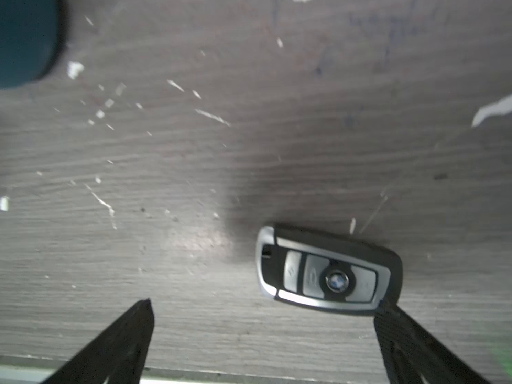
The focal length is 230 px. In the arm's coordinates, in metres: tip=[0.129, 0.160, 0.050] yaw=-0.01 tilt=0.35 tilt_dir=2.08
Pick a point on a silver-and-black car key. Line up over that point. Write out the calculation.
Silver-and-black car key: pixel (329, 278)
Going straight down, the gripper lands at: (283, 270)
Error right in the picture ≈ 0.025 m
Error up in the picture ≈ -0.001 m
Picture right, in the arm's axes = (cos(yaw), sin(yaw)) = (cos(-0.01), sin(-0.01)) = (1.000, -0.010)
Picture up, in the arm's axes = (-sin(yaw), cos(yaw)) = (0.010, 1.000)
Move = error right · picture right + error up · picture up = 0.025 · (1.000, -0.010) + (-0.001) · (0.010, 1.000) = (0.025, -0.001) m
Target = tip + move = (0.129, 0.160) + (0.025, -0.001) = (0.154, 0.159) m
Length of the move = √(0.025² + (-0.001)²) = 0.025 m
Lined up already (within 0.02 m)? 0.025 ≥ 0.02, so no
